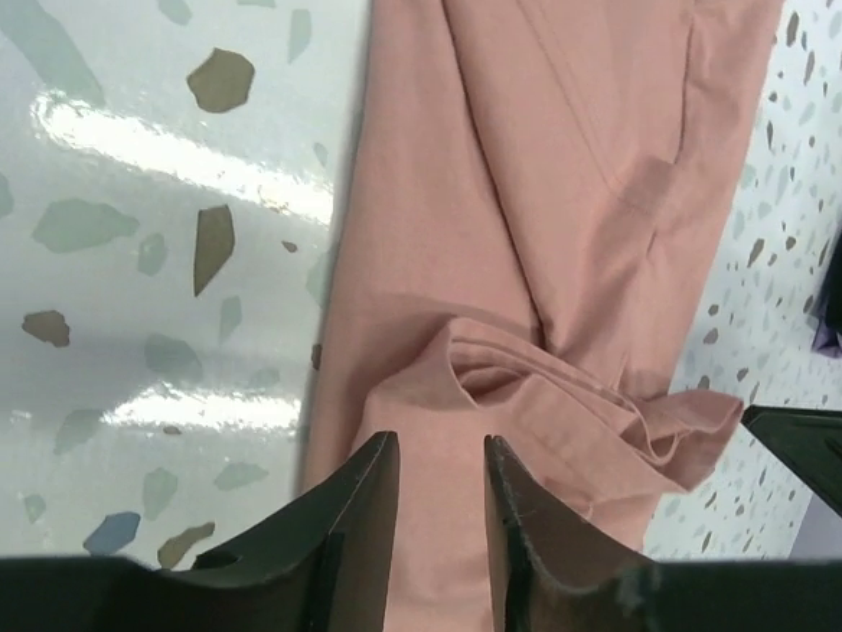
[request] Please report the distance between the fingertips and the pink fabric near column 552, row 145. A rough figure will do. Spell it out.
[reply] Thirteen centimetres
